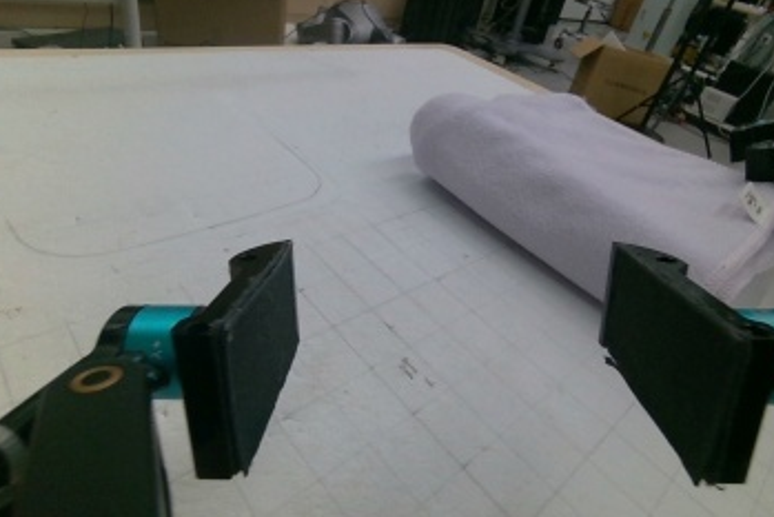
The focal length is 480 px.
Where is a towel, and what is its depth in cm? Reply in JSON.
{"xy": [577, 187], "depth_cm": 23.5}
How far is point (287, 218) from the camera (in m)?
0.24
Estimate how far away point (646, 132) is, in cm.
256.5
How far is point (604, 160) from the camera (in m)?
0.29
